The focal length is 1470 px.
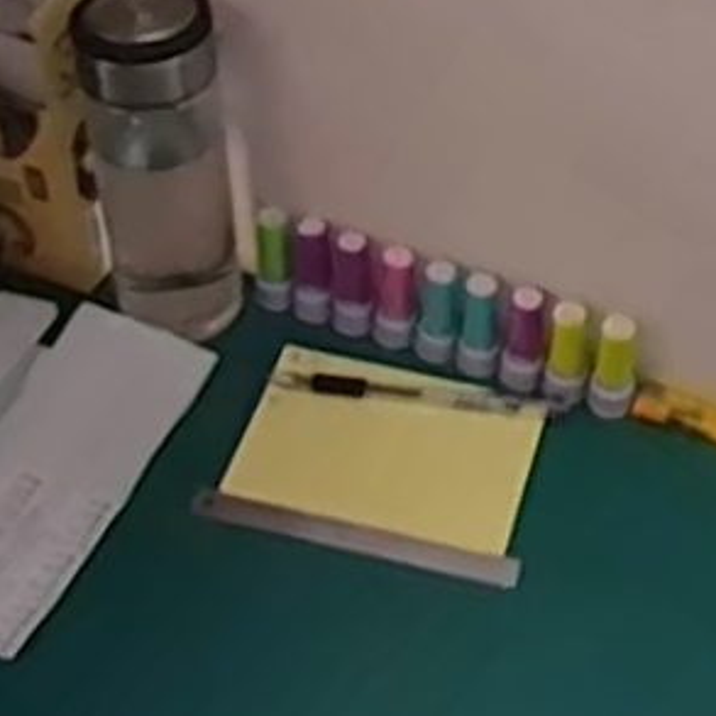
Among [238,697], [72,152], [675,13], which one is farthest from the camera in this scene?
[72,152]

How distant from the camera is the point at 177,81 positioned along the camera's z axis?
2.324 ft

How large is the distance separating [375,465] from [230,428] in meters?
0.084

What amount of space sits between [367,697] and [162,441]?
169mm

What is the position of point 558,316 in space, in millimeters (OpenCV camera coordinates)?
(103, -21, 751)

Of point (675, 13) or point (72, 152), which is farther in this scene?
point (72, 152)

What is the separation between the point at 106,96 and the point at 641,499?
1.091ft

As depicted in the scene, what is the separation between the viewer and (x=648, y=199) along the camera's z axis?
710mm

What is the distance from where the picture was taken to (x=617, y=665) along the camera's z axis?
73.7cm

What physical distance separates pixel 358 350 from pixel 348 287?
0.036 metres

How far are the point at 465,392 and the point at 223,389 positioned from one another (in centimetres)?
12.9

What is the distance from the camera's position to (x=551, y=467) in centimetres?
74.9

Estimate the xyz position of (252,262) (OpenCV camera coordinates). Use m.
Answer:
(-0.059, -0.054, 0.835)

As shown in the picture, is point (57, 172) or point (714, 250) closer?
point (714, 250)

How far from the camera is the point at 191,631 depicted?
70.6 cm

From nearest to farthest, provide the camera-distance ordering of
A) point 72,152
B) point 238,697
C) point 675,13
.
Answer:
1. point 675,13
2. point 238,697
3. point 72,152

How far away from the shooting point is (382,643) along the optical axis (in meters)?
0.713

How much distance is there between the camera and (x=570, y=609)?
28.69 inches

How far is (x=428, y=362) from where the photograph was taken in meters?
0.807

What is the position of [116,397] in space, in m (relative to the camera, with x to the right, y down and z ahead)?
(-0.127, 0.020, 0.785)

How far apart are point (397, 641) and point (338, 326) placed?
191 millimetres

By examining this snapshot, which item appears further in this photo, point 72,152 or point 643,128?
point 72,152

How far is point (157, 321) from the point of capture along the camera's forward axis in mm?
817
